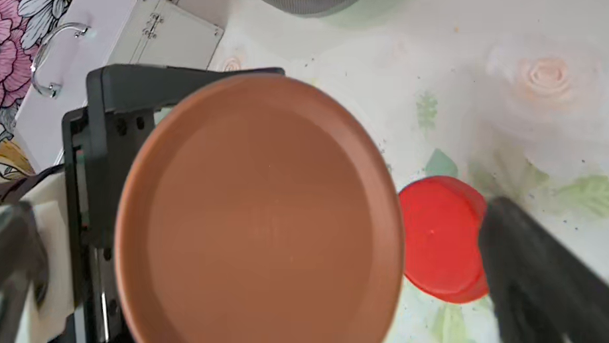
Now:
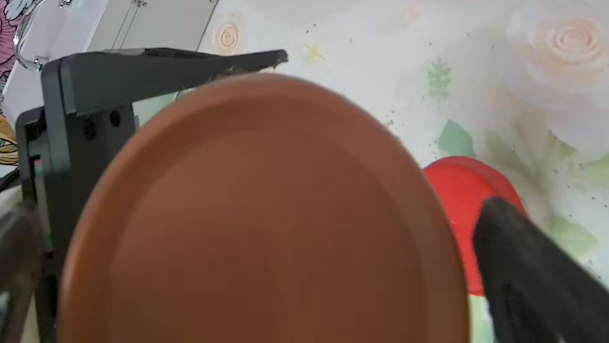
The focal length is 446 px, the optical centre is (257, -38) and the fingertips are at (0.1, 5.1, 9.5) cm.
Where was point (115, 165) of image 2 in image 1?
[150, 139]
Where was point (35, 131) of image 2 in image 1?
[78, 126]
